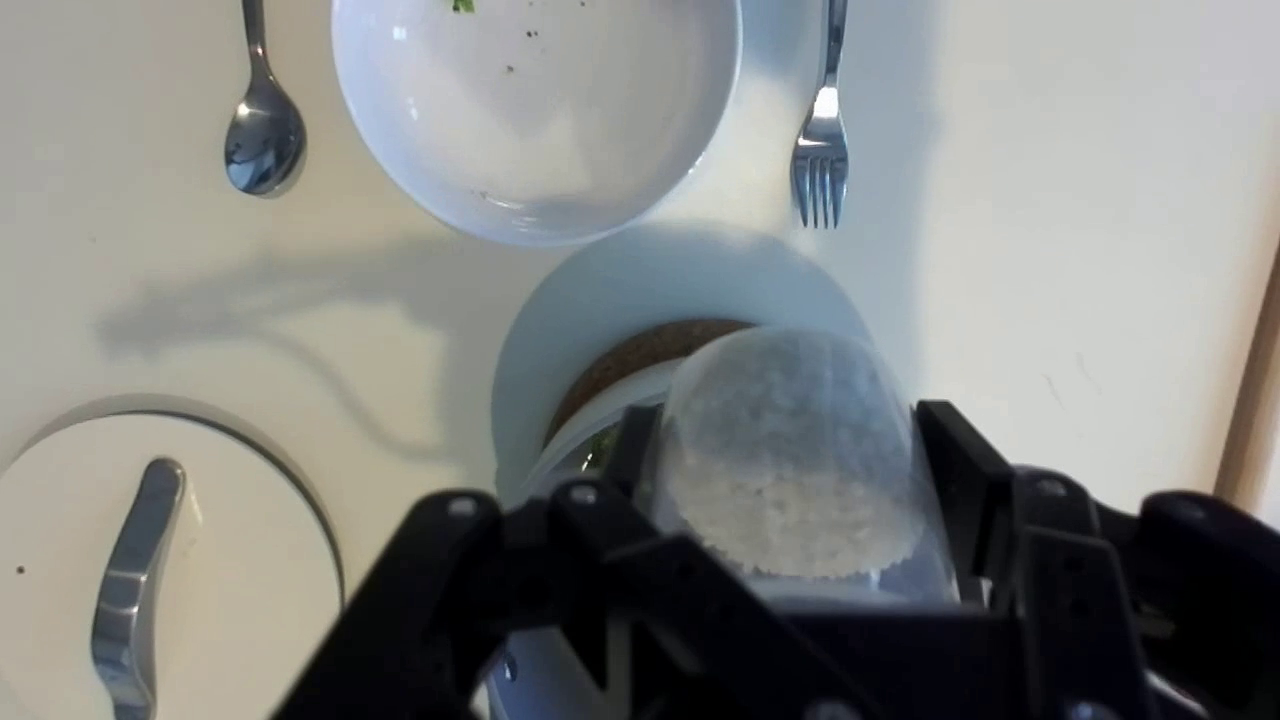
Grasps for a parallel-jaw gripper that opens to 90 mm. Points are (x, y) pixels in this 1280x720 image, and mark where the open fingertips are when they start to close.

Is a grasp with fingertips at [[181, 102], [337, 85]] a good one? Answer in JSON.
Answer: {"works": false, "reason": "slips"}

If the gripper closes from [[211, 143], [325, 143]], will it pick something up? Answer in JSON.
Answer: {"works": true}

